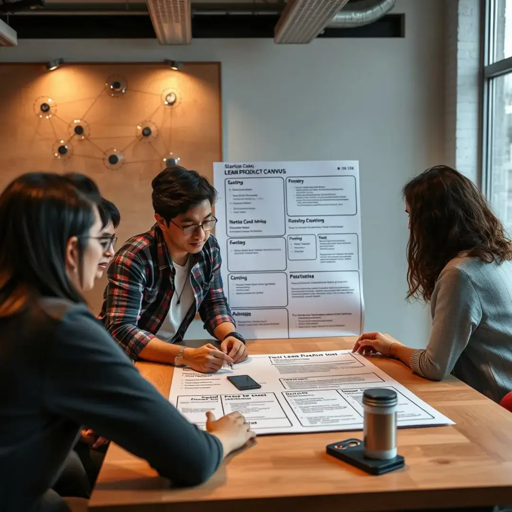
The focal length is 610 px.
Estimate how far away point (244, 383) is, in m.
1.823
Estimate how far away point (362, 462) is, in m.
1.263
